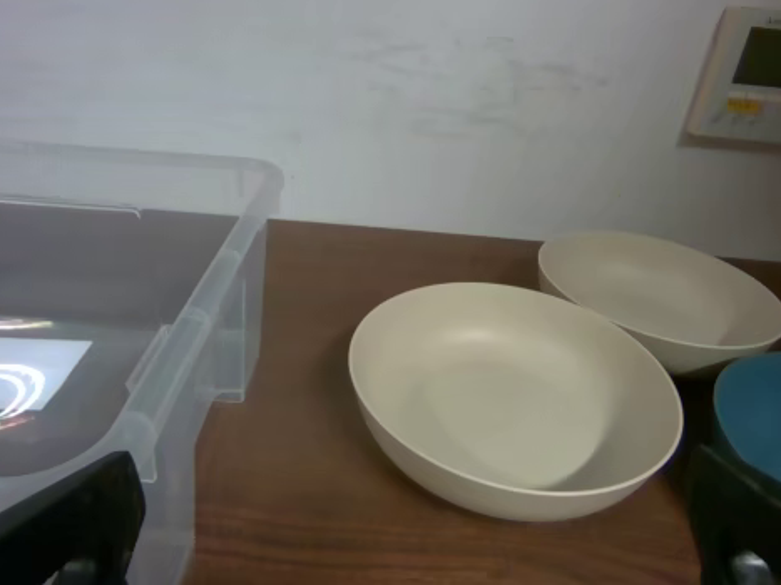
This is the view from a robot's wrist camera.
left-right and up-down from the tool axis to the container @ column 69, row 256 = Left by 235 mm, then down by 69 mm
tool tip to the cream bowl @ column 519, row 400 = 295 mm
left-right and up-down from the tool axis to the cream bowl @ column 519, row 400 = Right by 79 mm, then down by 158 mm
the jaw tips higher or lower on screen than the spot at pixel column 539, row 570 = Higher
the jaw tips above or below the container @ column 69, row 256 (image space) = Below
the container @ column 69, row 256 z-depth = 378 mm
